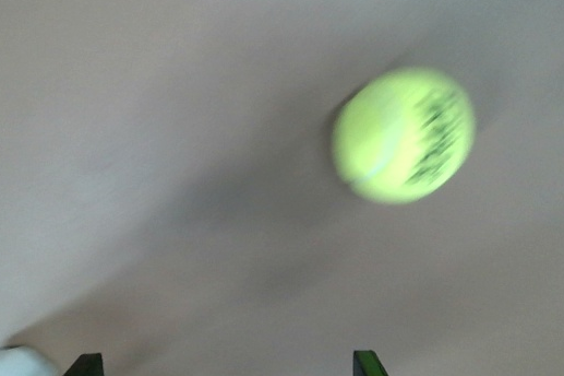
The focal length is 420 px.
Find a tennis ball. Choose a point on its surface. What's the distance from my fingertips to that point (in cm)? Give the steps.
Where the fingertips would meet: at (228, 357), depth ≈ 16.4 cm
Tennis ball: at (403, 136), depth ≈ 21.3 cm
Ahead = object depth - fingertip depth = 21.3 - 16.4 = 4.9 cm
Right of the fingertips ≈ 8.5 cm
Down from the fingertips ≈ -9.4 cm
Distance = √(ahead² + right² + down²) = √(4.9² + 8.5² + (-9.4)²) = 13.6 cm
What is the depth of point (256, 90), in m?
0.268
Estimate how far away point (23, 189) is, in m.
0.329
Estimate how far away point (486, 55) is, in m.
0.239
